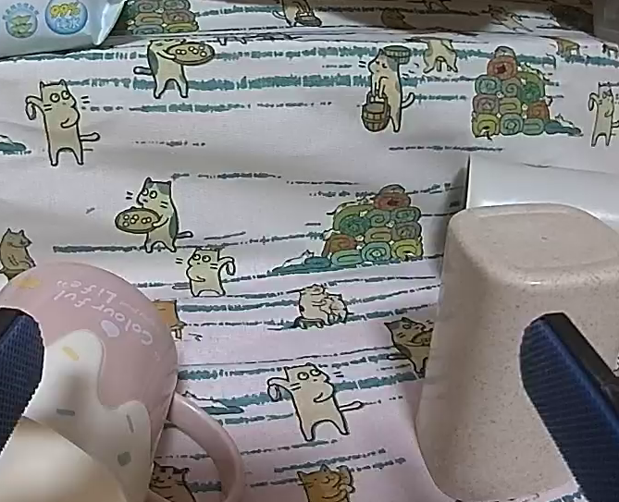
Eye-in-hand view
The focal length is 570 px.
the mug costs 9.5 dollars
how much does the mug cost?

the mug costs 9.5 dollars.

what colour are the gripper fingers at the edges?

they're dark blue and black.

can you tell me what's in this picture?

a pink mug and an upside-down speckled beige cup sit on a white cloth printed with cartoon cats, with gripper fingers at both sides and part of a package in the top left corner.

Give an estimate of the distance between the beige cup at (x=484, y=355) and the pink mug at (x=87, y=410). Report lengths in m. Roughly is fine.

0.13 metres.

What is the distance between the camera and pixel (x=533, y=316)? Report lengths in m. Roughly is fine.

0.17 metres.

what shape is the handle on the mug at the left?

it's a curved loop.

